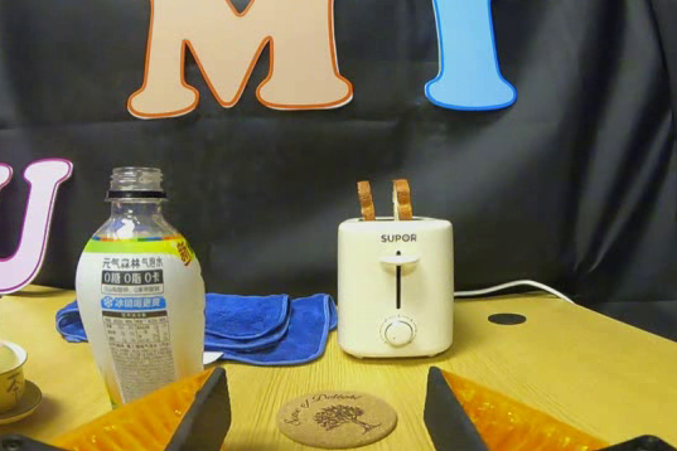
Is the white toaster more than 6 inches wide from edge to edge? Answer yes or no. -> no
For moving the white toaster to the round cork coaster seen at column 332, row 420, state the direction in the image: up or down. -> down
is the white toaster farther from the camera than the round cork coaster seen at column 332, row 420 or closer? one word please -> farther
